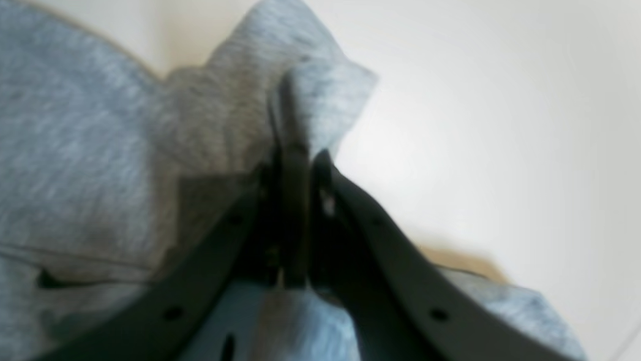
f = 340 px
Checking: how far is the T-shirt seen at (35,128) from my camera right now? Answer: ~5.2 in.
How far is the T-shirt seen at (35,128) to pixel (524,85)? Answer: ~8.5 in.
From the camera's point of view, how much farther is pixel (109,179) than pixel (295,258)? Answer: ~1.4 in.
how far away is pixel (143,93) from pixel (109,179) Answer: ~1.5 in.
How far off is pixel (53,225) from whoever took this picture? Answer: ~5.2 in.
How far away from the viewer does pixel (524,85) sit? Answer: ~6.5 in.
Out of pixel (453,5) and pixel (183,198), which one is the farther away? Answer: Pixel (453,5).
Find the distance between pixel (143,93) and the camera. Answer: ~5.3 in.
